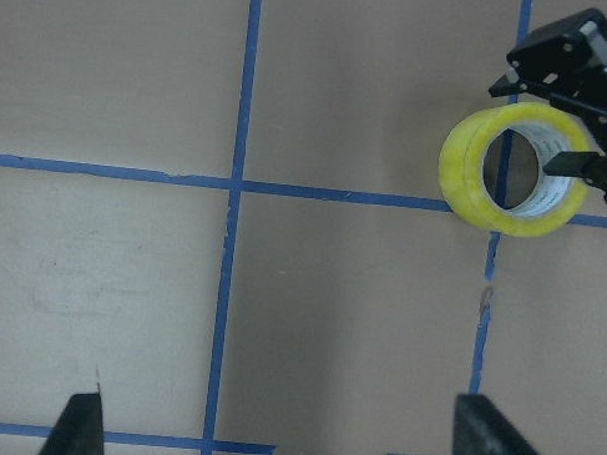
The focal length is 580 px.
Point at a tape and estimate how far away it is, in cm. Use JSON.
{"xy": [556, 197], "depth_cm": 49.2}
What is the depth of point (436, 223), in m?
0.53
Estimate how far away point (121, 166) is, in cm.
51.1
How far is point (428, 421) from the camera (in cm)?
53.7
